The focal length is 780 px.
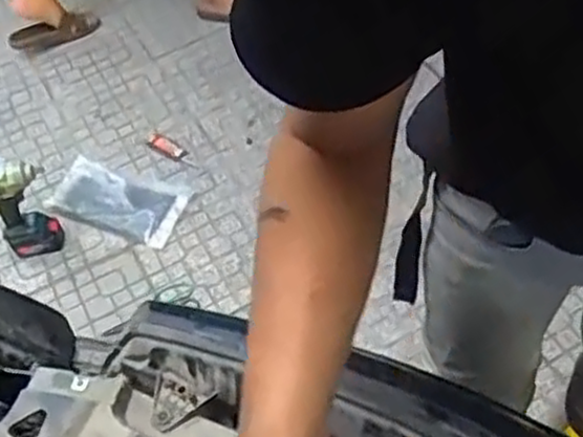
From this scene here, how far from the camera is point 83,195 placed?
1.887 meters

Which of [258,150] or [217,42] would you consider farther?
[217,42]

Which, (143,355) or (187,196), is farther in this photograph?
(187,196)

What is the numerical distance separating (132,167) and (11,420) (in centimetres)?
125.5

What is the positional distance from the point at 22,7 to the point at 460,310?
6.121 feet

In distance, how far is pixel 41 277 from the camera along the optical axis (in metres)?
1.765

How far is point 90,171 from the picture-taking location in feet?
6.356

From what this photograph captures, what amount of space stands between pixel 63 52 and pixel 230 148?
2.124 ft

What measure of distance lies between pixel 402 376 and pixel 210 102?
1439 mm

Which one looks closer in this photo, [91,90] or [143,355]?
[143,355]

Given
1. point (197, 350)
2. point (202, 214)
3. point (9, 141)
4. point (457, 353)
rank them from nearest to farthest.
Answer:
point (197, 350), point (457, 353), point (202, 214), point (9, 141)

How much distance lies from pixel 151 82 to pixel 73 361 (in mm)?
1293

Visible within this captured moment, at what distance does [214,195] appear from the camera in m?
1.823

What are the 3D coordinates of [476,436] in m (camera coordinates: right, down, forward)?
(0.147, 0.173, 0.613)

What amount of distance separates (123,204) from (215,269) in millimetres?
301

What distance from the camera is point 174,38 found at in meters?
2.240

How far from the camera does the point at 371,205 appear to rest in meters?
0.474

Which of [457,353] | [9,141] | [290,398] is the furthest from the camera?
[9,141]

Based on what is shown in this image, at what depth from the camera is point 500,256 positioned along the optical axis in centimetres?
66.5

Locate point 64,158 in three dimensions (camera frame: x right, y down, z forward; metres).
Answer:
(-0.567, -0.149, 1.965)

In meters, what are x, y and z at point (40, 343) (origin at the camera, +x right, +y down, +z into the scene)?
(-0.287, 0.143, 0.894)

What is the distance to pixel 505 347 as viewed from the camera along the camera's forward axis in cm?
79.7

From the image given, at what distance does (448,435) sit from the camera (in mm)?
617
